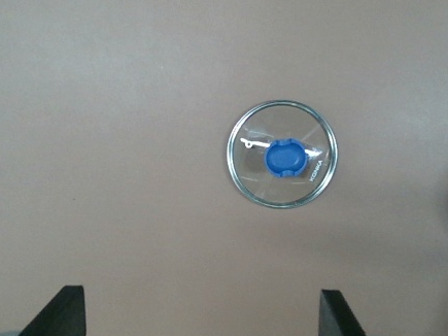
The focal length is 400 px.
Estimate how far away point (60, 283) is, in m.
0.67
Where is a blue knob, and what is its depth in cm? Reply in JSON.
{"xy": [284, 157], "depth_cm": 57.8}
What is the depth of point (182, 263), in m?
0.66
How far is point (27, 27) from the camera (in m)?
0.63
